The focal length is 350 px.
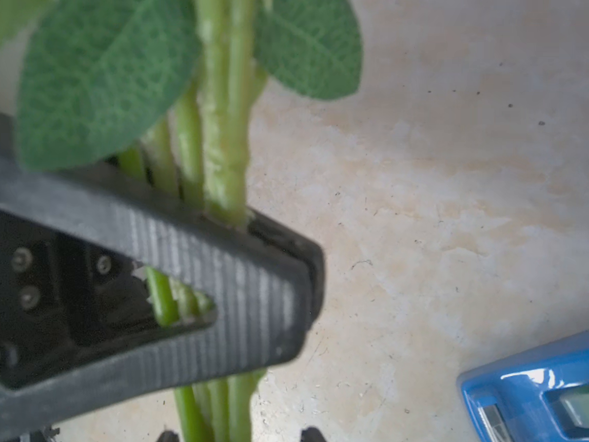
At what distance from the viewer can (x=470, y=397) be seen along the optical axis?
0.22 m

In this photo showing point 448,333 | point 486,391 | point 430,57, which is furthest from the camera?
point 430,57

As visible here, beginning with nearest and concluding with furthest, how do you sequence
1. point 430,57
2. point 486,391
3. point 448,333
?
point 486,391, point 448,333, point 430,57

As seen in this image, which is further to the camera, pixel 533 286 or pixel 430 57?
pixel 430 57

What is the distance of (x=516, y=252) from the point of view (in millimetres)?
252

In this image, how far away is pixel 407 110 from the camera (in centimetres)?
29.8

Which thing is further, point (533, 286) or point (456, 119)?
point (456, 119)

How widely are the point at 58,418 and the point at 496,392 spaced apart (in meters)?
0.23

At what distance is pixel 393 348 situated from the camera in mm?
268

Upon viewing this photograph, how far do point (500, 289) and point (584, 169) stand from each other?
0.09 metres

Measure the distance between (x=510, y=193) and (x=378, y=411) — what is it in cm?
16.9

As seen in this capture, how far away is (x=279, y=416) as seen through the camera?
28.9 centimetres

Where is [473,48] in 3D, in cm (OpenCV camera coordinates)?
(13.1, -12.1, 28.8)

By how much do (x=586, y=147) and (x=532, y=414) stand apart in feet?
0.52

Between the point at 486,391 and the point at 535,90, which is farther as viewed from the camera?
the point at 535,90

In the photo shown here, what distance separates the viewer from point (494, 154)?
26.8 centimetres

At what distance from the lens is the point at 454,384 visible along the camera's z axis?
0.820 ft

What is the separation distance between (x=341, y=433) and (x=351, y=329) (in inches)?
2.84

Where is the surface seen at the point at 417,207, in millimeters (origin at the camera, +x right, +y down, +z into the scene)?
(90, -9, 281)

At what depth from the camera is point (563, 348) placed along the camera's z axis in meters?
0.21

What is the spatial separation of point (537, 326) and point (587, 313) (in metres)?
0.03

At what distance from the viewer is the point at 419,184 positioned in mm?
284

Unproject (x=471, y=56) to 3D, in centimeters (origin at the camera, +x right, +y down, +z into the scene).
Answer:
(13.0, -11.5, 28.7)
